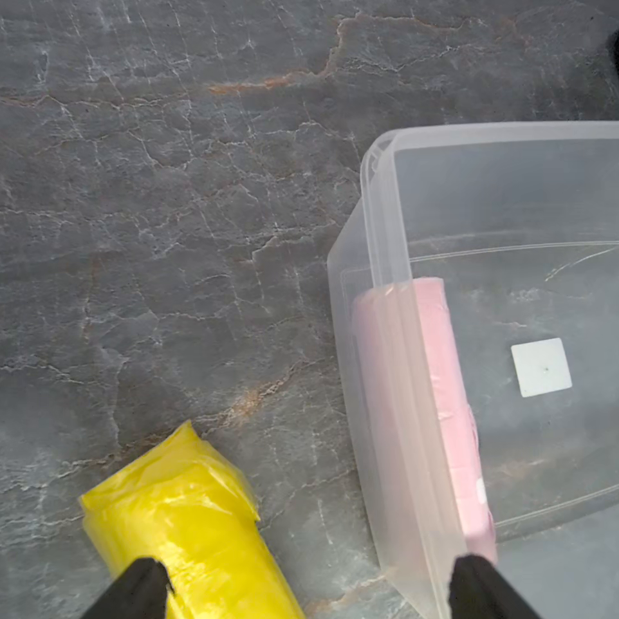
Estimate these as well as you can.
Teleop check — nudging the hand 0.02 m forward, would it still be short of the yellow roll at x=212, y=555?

Yes

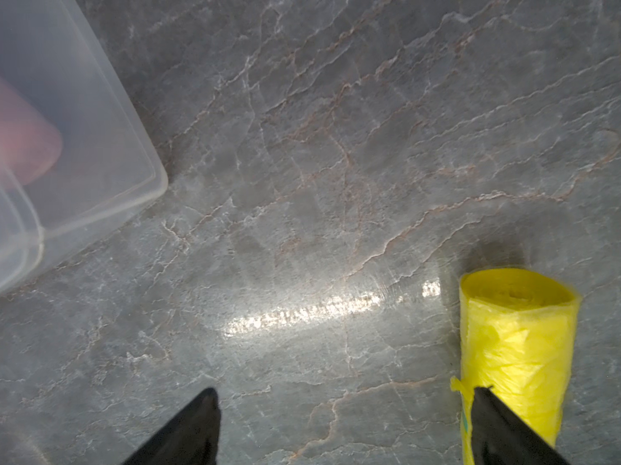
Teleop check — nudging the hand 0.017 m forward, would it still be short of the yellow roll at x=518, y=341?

Yes

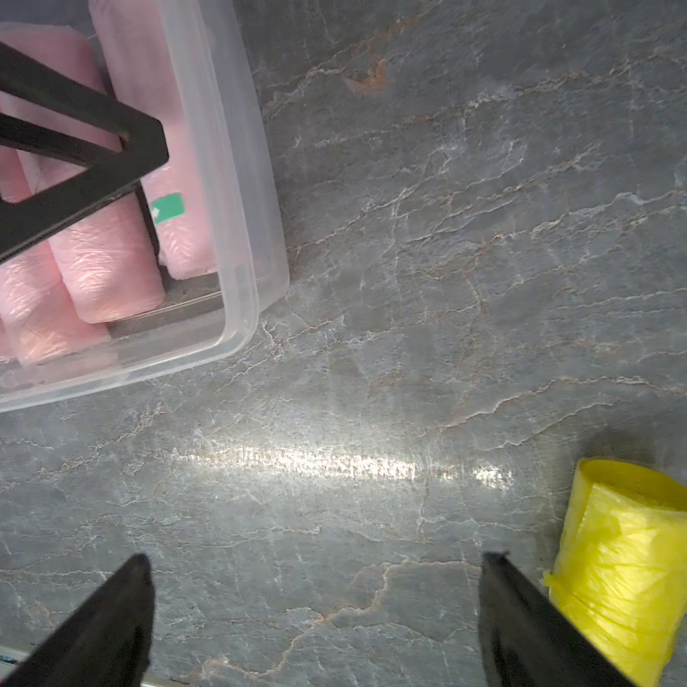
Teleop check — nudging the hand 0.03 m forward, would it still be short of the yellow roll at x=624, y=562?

Yes

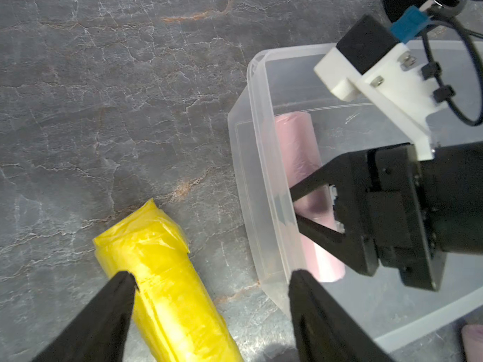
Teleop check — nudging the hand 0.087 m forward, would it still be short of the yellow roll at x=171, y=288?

No

